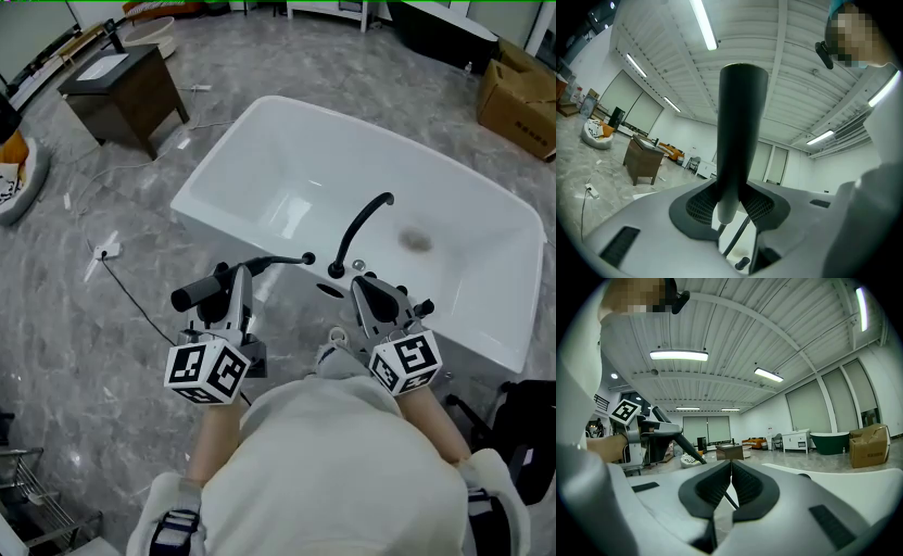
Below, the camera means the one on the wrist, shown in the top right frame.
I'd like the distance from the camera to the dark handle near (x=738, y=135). About 0.2 feet.
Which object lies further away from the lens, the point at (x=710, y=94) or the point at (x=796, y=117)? The point at (x=710, y=94).
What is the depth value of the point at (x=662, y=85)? About 7.8 feet.
